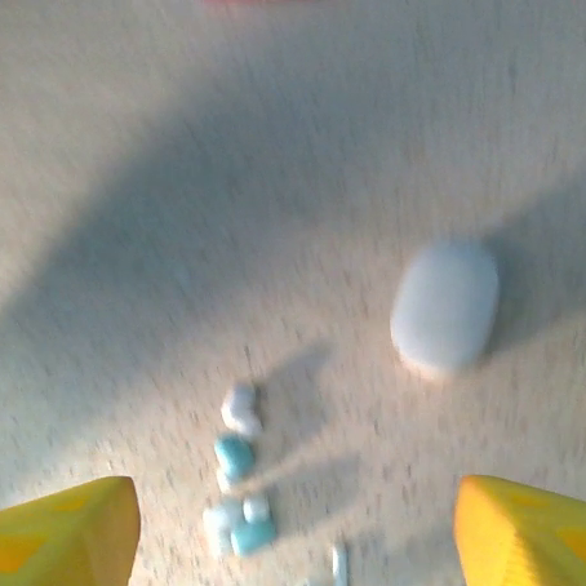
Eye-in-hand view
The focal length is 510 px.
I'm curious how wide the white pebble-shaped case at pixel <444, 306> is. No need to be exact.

4 cm

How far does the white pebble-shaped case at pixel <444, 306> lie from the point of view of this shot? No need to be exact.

21 cm

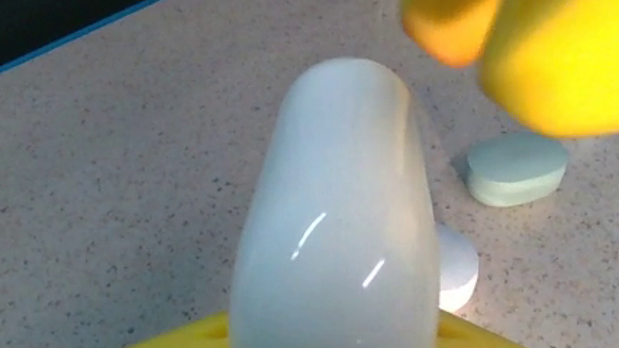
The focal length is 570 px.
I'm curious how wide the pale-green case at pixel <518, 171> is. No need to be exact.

5 cm

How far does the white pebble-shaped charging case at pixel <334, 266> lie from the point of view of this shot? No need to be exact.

5 cm

